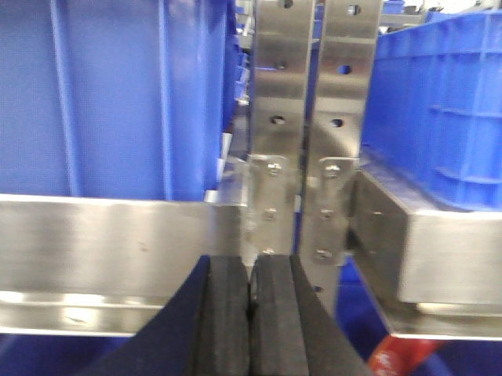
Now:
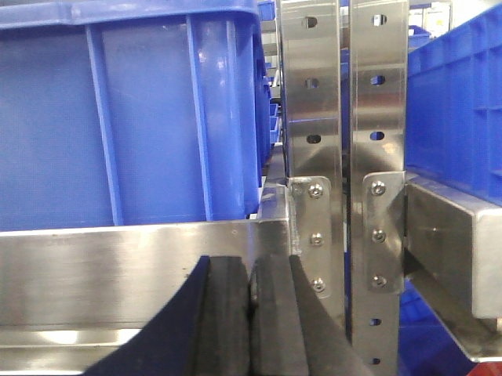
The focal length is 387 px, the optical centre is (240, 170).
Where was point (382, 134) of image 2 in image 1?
[342, 121]
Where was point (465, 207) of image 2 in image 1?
[406, 205]
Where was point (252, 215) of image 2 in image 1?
[210, 192]
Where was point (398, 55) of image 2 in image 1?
[367, 47]
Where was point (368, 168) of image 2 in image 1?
[325, 150]
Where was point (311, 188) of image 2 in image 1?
[270, 166]
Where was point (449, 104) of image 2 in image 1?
[407, 96]
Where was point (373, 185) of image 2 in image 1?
[328, 168]
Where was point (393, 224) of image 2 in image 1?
[342, 205]
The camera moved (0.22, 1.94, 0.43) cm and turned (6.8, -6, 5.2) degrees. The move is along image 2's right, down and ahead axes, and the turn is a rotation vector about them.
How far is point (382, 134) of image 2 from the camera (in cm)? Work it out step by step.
In image 1: (342, 121)
Lens distortion: small
Corrected for the turn = (342, 121) rotated by (-6.8, 6, -5.2) degrees = (383, 155)
Disparity in y = 155 - 134 = 21 px
Pixels from centre = 155 - 170 = -15 px
Depth = (focal length × move down - pixels from centre × move ahead) / disparity = (387 × 1.94 - (-15) × 0.43) / 21 = (750.78 - (-6.45)) / 21 = 757.23 / 21 = 36.1 cm
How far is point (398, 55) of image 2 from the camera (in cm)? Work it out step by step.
In image 1: (367, 47)
Lens distortion: small
Corrected for the turn = (367, 47) rotated by (-6.8, 6, -5.2) degrees = (399, 79)
Disparity in y = 79 - 55 = 24 px
Pixels from centre = 79 - 170 = -91 px
Depth = (focal length × move down - pixels from centre × move ahead) / disparity = (387 × 1.94 - (-91) × 0.43) / 24 = (750.78 - (-39.13)) / 24 = 789.91 / 24 = 32.9 cm
